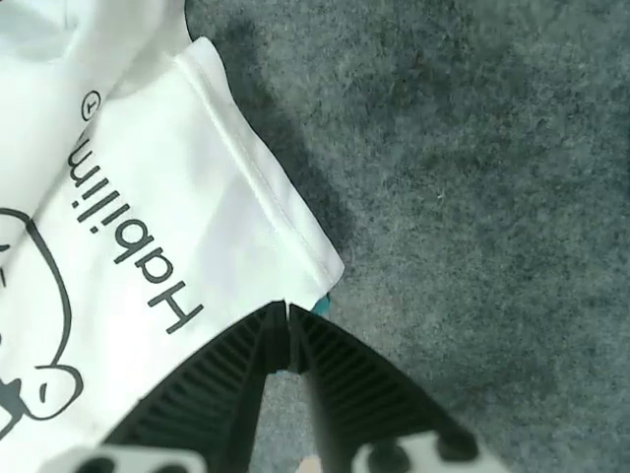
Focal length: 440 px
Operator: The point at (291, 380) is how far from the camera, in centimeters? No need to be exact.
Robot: It's about 25 cm away.
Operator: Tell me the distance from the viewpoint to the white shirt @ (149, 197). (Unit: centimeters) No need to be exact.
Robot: Around 18 cm.
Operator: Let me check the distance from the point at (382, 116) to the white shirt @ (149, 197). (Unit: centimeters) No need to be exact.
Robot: It comes to 12 cm.
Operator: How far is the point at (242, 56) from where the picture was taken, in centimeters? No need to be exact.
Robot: About 22 cm.
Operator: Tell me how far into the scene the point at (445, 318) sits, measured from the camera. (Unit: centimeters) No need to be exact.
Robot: Roughly 24 cm.
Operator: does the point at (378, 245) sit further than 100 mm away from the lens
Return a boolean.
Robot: True
